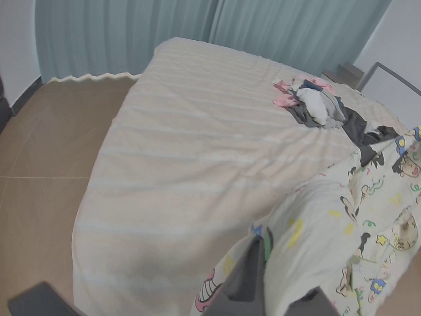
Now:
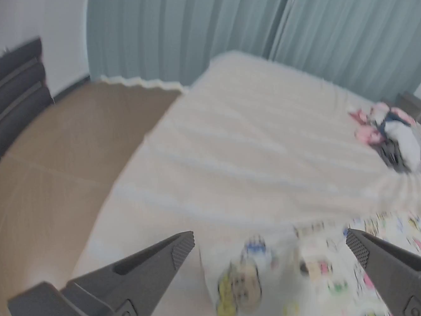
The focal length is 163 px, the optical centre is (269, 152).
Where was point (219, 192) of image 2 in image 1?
[161, 142]
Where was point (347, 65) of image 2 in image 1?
[286, 41]
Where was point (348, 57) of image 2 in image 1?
[287, 33]
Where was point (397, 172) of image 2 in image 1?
[308, 127]
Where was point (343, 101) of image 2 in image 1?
[273, 74]
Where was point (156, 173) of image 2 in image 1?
[123, 138]
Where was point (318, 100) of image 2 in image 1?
[246, 76]
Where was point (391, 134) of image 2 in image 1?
[301, 97]
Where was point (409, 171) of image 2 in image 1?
[321, 126]
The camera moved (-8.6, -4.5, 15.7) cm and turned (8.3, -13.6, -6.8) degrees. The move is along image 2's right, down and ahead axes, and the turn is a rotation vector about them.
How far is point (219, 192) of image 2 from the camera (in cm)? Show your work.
Match in image 1: (161, 142)
Lens distortion: too large to triangulate
Depth by eye ≈ 20.1 cm
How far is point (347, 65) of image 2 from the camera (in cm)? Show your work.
Match in image 1: (286, 41)
Lens distortion: too large to triangulate
Depth by eye ≈ 124.8 cm
